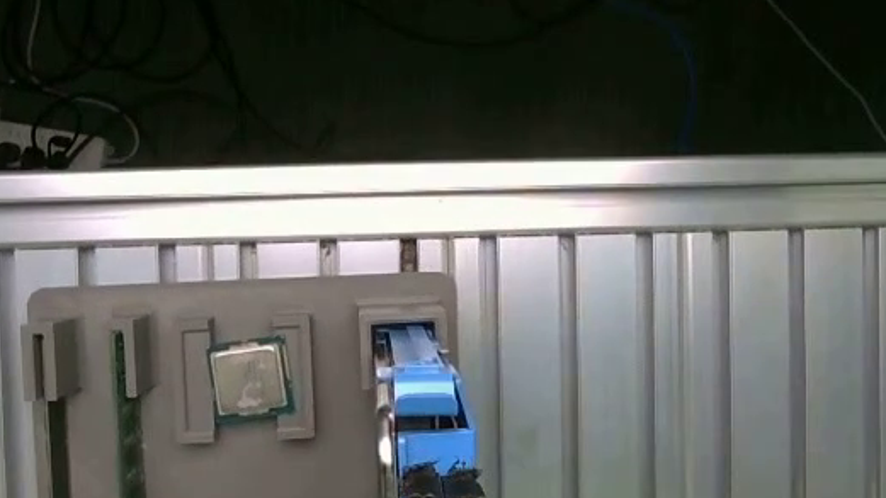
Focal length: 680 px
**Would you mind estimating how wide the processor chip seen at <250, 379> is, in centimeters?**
3.6 cm.

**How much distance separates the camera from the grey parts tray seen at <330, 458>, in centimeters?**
32.8 cm.

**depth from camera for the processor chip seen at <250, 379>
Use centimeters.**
31.4 cm.

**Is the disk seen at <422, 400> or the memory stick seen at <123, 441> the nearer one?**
The disk.

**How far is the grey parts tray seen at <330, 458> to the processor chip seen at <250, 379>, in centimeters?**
5.6 cm.

